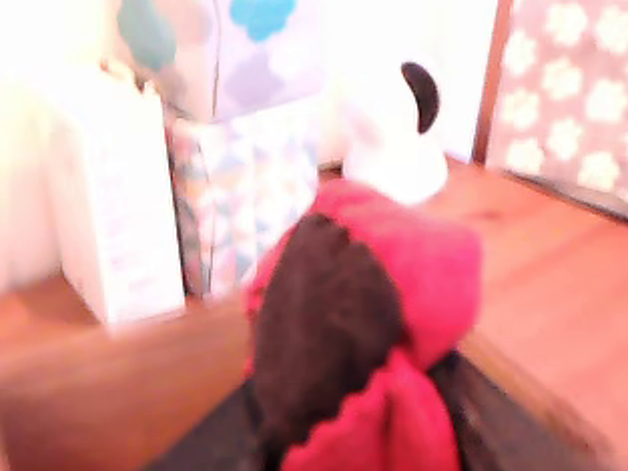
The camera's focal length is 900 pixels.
Question: Depth estimate for the spot at <35, 243>, please. [centimetres]
Answer: Looks like 65.4 cm.

Question: Does the camera see the spot at <612, 35> at a greater distance than the spot at <450, 379>? Yes or no?
Answer: yes

Question: Check which of the spot at <620, 147> and the spot at <554, 281> is farther from the camera.
Answer: The spot at <620, 147> is the farther one.

Question: How far from the spot at <450, 379> is the spot at <612, 35>? [centimetres]
Answer: 69.0 cm or so.

Question: What's the distance between the spot at <35, 243> and the spot at <620, 147>? [centimetres]
Answer: Close to 46.7 cm.

Question: Say the depth of the spot at <626, 153>. [centimetres]
Answer: It's about 73.6 cm away.

Question: Camera-to-spot at <402, 141> range? [centimetres]
Answer: It's about 75.7 cm away.

